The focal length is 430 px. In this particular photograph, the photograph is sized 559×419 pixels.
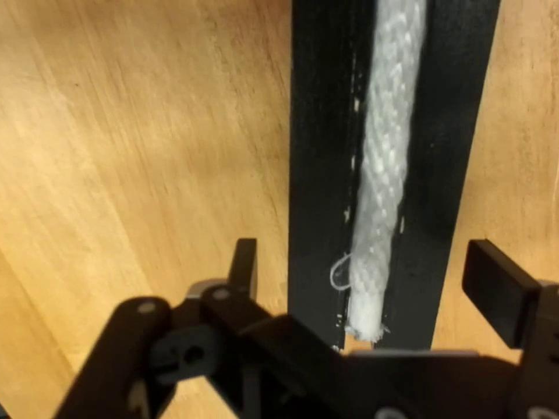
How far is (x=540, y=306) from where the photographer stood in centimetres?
10.9

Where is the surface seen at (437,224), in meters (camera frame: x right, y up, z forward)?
(0.062, -0.006, 0.167)

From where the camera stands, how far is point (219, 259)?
0.248 m

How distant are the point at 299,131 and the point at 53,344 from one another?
231 millimetres

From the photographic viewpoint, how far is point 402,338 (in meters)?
0.191

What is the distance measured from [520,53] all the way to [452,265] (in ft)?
0.374

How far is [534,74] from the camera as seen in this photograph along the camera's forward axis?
19.7 centimetres

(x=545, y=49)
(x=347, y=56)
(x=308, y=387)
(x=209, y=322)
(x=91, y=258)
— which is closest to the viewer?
(x=308, y=387)

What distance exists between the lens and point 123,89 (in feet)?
0.687

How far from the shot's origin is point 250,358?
0.311ft

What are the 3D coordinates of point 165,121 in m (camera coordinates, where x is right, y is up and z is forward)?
(-0.057, 0.044, 0.215)

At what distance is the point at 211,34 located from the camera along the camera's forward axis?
0.197 metres

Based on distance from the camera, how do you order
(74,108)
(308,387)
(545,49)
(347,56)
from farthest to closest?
(74,108) > (545,49) > (347,56) > (308,387)

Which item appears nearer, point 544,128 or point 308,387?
point 308,387

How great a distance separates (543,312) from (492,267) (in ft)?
0.127

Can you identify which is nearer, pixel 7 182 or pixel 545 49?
pixel 545 49

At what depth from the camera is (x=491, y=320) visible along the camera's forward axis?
5.58 inches

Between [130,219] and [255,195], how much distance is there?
7.2 cm

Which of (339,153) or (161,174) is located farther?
(161,174)

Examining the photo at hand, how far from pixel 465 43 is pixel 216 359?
12.6cm

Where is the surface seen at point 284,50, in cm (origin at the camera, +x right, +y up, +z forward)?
(0.2, 7.4, 19.8)

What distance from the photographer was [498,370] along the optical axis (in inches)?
3.55

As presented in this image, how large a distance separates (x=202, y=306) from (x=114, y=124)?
13.9 centimetres
